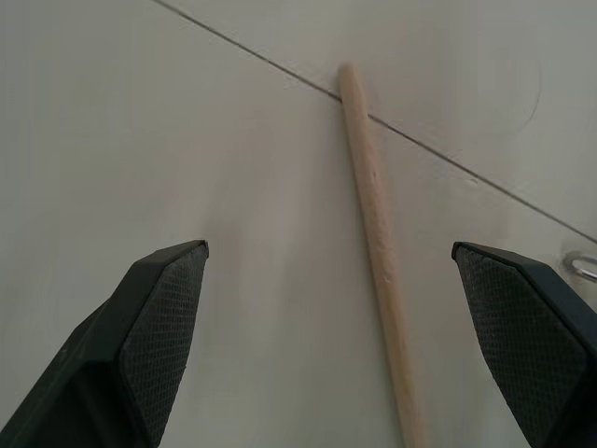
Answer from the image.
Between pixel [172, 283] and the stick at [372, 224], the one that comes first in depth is pixel [172, 283].
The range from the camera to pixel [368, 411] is 12.5 cm.
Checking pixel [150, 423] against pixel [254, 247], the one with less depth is pixel [150, 423].
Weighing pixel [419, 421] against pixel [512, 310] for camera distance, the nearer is pixel [512, 310].
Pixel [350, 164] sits 13.9 cm from the camera.
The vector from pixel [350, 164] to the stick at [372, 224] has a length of 2.4 cm.
